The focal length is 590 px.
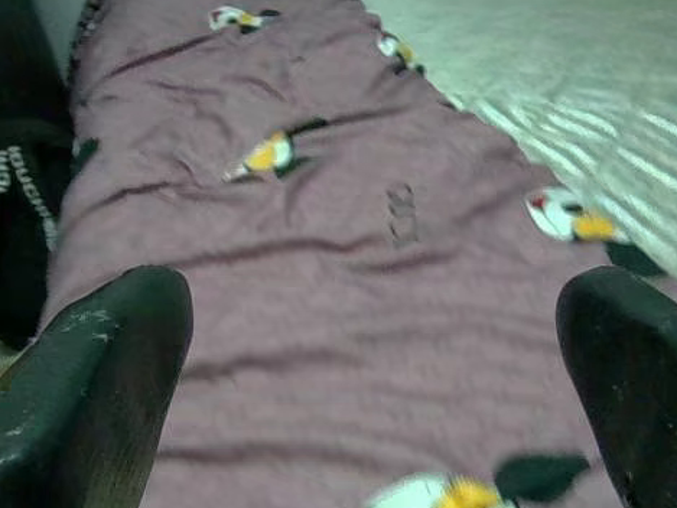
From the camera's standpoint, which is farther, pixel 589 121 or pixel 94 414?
pixel 589 121

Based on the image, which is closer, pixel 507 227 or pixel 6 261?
pixel 507 227

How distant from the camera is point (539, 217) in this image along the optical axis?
19.95 inches

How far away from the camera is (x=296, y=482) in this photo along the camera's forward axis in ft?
1.075

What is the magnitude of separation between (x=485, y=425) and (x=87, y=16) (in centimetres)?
110.7

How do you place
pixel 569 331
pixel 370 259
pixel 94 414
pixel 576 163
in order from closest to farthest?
pixel 94 414 < pixel 569 331 < pixel 370 259 < pixel 576 163

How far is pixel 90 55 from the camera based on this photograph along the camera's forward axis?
3.148 ft

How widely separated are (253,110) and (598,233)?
436 millimetres

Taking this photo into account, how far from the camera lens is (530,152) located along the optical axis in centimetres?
64.2

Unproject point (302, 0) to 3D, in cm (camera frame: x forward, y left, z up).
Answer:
(104.5, 6.4, 45.0)

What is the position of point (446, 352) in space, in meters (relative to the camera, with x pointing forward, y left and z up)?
(0.390, -0.072, -0.066)

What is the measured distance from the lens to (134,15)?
0.985m

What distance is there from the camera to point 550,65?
0.829 m

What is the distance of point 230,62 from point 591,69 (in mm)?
512

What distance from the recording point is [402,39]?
3.204 feet

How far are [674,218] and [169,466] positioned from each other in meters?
0.469

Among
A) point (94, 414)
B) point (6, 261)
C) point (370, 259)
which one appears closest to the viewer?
point (94, 414)

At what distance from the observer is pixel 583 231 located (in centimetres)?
48.9

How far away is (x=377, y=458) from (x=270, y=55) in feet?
2.248

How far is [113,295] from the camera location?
8.2 cm

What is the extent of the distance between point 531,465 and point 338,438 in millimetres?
110

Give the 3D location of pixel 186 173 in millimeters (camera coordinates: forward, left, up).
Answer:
(634, 164, 86)

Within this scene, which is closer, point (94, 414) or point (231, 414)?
point (94, 414)
